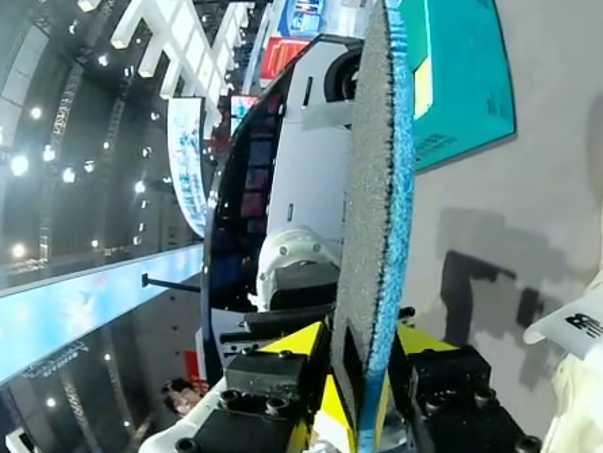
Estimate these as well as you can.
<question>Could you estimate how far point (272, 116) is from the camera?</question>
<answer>Around 8.7 ft</answer>
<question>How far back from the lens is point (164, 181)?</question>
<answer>Around 22.3 ft</answer>
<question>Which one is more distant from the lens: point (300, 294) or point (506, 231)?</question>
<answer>Point (506, 231)</answer>
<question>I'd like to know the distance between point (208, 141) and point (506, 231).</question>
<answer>Around 23.3 ft</answer>
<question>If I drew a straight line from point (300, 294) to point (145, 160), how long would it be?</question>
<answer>Around 23.9 ft</answer>
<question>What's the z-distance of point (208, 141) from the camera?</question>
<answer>Around 21.6 ft</answer>
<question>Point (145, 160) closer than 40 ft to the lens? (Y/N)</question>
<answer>Y</answer>
